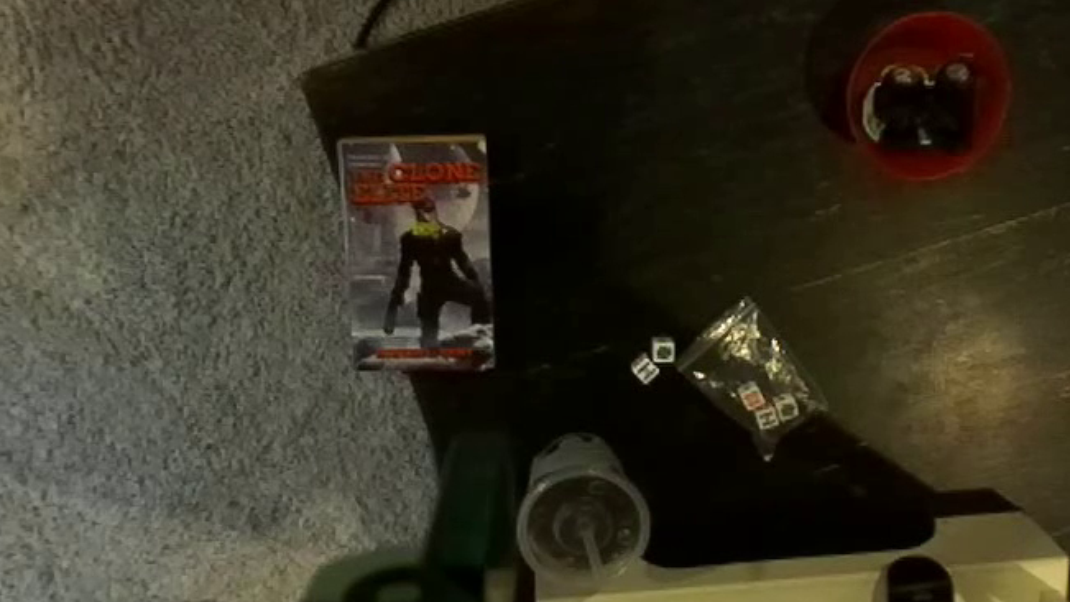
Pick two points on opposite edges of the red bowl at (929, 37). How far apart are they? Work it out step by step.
True span ≈ 11.6 cm
Edge pixels: (872, 39), (988, 148)
Apparent span = sqrt((988 - 872)^2 + (148 - 39)^2) = 159 px
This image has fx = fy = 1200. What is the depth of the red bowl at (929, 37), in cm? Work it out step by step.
Distance = focal length * true span / apparent span = 1200 * 11.6 / 159 = 87.5 cm
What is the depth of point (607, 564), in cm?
84.3
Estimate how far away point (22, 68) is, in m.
1.219
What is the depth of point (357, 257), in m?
0.878
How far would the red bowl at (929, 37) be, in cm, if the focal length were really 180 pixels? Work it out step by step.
Distance = focal length * true span / apparent span = 180 * 11.6 / 159 = 13.1 cm
